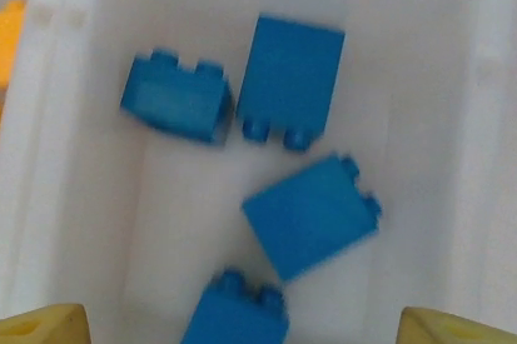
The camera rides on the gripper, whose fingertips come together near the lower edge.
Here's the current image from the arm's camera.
### Which one's closer to my fingers, the blue lego @ (293, 65) or the small blue plastic brick @ (232, 342)?
The small blue plastic brick

